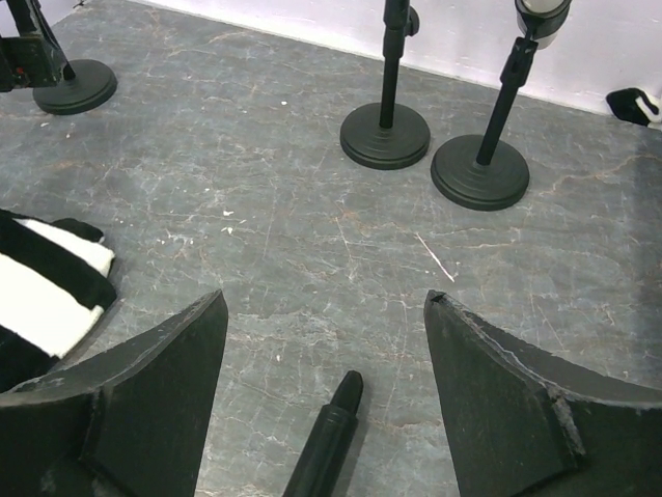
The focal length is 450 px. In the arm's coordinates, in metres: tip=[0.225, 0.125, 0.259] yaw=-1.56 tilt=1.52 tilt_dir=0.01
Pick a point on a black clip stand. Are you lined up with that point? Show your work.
Black clip stand: at (385, 130)
Spot straight below the gripper: (334, 451)
Offset right in the picture ≈ 0.064 m
Offset up in the picture ≈ 0.367 m
Picture right, in the arm's axes = (cos(yaw), sin(yaw)) = (cos(-1.56), sin(-1.56)) = (0.011, -1.000)
Picture up, in the arm's axes = (-sin(yaw), cos(yaw)) = (1.000, 0.011)
Move = offset right × picture right + offset up × picture up = 0.064 × (0.011, -1.000) + 0.367 × (1.000, 0.011) = (0.368, -0.060) m
Target = tip + move = (0.225, 0.125) + (0.368, -0.060) = (0.593, 0.065) m
Length of the move = √(0.368² + (-0.060)²) = 0.373 m
Lined up (within 0.02 m)? 0.373 ≥ 0.02, so no
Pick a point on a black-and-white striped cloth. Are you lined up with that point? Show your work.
Black-and-white striped cloth: at (3, 293)
Spot straight below the gripper: (334, 451)
Offset right in the picture ≈ -0.304 m
Offset up in the picture ≈ 0.133 m
Picture right, in the arm's axes = (cos(yaw), sin(yaw)) = (cos(-1.56), sin(-1.56)) = (0.011, -1.000)
Picture up, in the arm's axes = (-sin(yaw), cos(yaw)) = (1.000, 0.011)
Move = offset right × picture right + offset up × picture up = -0.304 × (0.011, -1.000) + 0.133 × (1.000, 0.011) = (0.130, 0.305) m
Target = tip + move = (0.225, 0.125) + (0.130, 0.305) = (0.355, 0.430) m
Length of the move = √(0.130² + 0.305²) = 0.332 m
Lined up (within 0.02 m)? 0.332 ≥ 0.02, so no
